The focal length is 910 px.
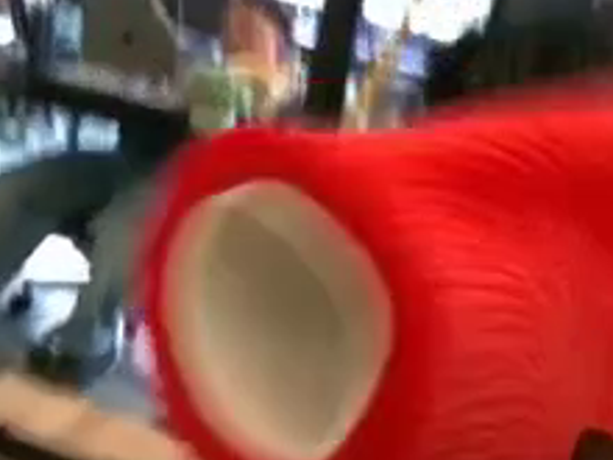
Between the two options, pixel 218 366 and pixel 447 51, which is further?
pixel 447 51

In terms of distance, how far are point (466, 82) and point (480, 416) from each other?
396 mm

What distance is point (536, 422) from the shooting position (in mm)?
91

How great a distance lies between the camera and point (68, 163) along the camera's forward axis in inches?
94.23

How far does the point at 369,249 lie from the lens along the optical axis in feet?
0.281

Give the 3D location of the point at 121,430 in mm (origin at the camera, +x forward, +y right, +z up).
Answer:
(832, -168, -185)

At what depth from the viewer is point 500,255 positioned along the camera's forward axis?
0.302 ft

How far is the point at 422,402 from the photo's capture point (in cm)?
8.3

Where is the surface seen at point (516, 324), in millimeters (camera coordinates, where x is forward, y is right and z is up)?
(90, 22, -10)

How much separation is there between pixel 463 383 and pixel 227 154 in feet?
0.109

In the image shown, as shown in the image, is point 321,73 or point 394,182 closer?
point 394,182

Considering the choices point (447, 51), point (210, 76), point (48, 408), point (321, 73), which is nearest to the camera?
point (447, 51)

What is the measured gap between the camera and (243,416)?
0.093m

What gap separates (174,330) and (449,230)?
0.106 ft

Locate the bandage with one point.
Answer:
(530, 294)

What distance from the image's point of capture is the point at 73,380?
239.7 centimetres

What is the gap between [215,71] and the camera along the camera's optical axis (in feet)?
6.385

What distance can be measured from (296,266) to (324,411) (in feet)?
0.048
